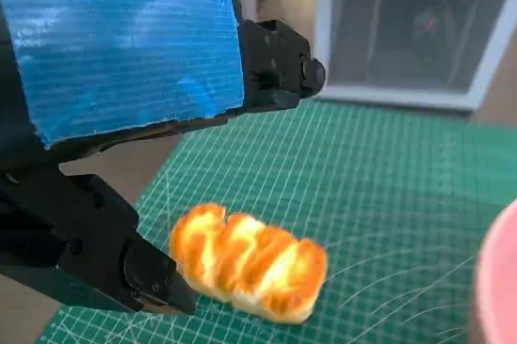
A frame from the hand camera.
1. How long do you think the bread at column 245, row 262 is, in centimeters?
roughly 10.9 cm
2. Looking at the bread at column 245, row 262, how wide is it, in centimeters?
roughly 5.7 cm
